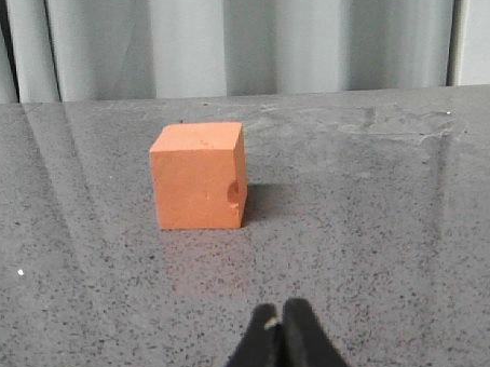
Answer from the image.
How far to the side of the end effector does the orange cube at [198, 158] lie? left 6.1 cm
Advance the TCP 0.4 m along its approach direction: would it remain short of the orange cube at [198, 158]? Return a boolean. false
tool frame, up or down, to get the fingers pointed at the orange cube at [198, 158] down
